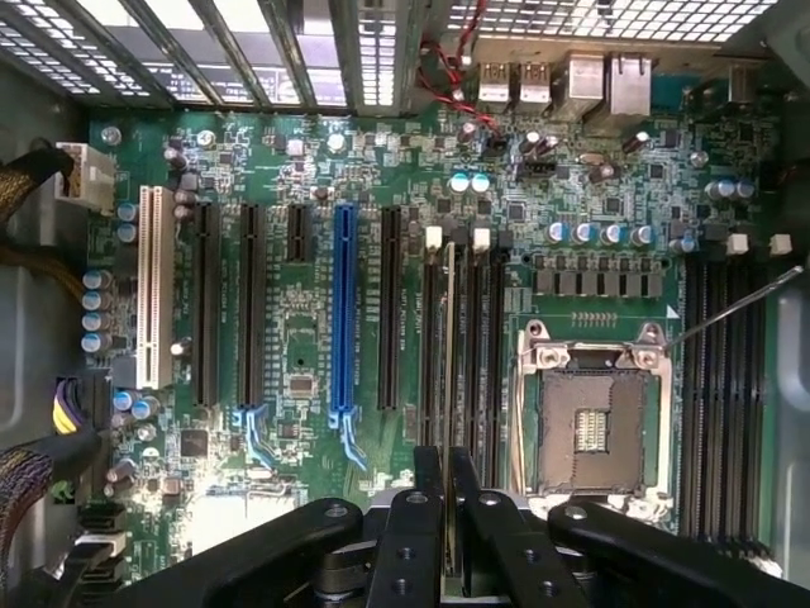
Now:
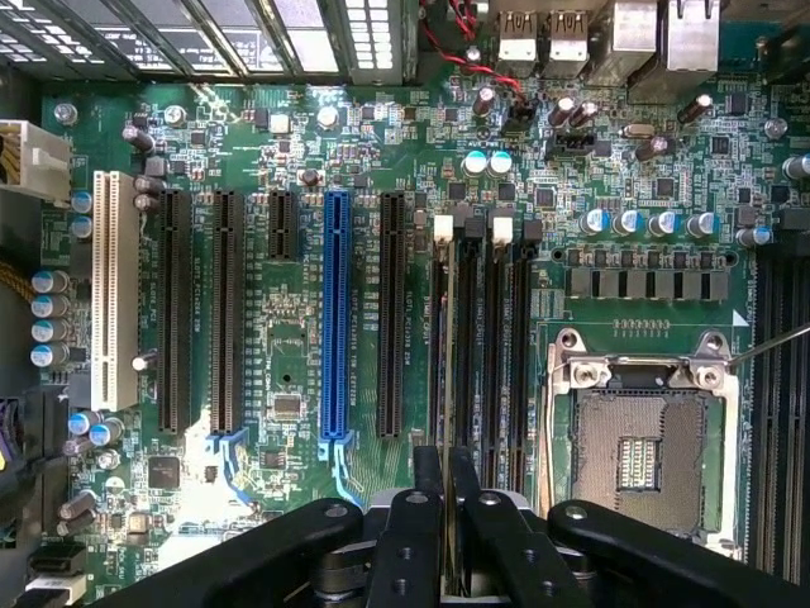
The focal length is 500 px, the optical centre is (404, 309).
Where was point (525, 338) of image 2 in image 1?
[500, 328]
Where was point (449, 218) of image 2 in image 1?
[439, 228]
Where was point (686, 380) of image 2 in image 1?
[630, 362]
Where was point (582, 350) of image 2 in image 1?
[546, 337]
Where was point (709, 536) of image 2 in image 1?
[648, 489]
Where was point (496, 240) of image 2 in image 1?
[477, 246]
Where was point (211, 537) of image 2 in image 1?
[236, 498]
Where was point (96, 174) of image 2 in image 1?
[142, 188]
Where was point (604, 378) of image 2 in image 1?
[564, 360]
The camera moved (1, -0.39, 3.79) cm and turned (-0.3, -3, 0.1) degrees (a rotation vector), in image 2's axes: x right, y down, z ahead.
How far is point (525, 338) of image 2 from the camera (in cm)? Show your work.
Same point in image 1: (500, 328)
Lens distortion: small
Corrected for the turn = (500, 328) rotated by (0.3, 3, -0.1) degrees = (527, 325)
Parallax in y = 325 - 338 = -13 px
Pixels from centre = 325 - 309 = 16 px
Depth = (focal length × move down - pixels from centre × move ahead) / parallax = (500 × (-0.39) - 16 × 3.79) / (-13) = (-195 - 60.64) / (-13) = -255.64 / (-13) = 19.7 cm
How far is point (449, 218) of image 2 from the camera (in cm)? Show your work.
Same point in image 1: (439, 228)
Lens distortion: small
Corrected for the turn = (439, 228) rotated by (0.3, 3, -0.1) degrees = (465, 225)
Parallax in x = 465 - 449 = 16 px
Pixels from centre = 465 - 404 = 61 px
Depth = (focal length × move right - pixels from centre × move ahead) / parallax = (500 × 1 - 61 × 3.79) / 16 = (500 - 231.19) / 16 = 268.81 / 16 = 16.8 cm
